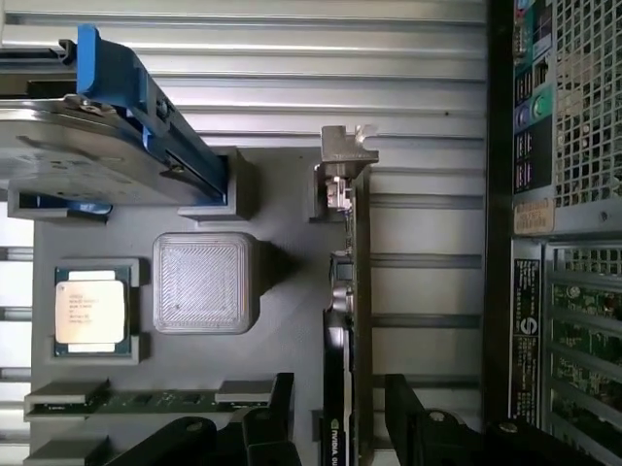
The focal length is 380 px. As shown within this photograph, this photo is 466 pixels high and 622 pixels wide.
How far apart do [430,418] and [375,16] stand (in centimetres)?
25.4

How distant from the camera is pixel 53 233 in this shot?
24.4 centimetres

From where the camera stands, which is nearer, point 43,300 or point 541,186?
point 541,186

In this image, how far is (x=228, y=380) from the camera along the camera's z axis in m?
0.240

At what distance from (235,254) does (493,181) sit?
0.626ft

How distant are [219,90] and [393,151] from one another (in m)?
0.124

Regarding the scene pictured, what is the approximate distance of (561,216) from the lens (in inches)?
7.38

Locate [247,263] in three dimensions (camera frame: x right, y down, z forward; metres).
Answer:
(-0.017, 0.007, 0.107)

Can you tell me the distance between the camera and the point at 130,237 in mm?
244

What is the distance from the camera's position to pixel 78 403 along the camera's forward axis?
0.217 meters

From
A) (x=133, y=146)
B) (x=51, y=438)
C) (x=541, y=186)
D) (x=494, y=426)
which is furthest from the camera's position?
(x=51, y=438)

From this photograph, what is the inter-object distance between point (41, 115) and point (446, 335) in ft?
0.782

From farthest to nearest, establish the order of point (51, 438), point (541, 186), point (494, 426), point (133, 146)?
point (51, 438) → point (541, 186) → point (133, 146) → point (494, 426)

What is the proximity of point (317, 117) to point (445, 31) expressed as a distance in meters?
0.106

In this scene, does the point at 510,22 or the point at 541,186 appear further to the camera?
the point at 510,22

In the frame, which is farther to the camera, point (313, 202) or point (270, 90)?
point (270, 90)

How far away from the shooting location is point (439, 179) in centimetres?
25.4

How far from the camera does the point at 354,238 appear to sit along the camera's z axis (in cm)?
17.9

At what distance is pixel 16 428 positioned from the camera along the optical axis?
0.249 metres

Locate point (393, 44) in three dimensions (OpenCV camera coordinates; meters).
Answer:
(0.056, -0.131, 0.258)

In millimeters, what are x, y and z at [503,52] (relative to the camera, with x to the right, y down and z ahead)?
(121, -115, 236)

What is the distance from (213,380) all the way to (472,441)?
0.184m

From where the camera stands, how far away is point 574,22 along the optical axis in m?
0.183
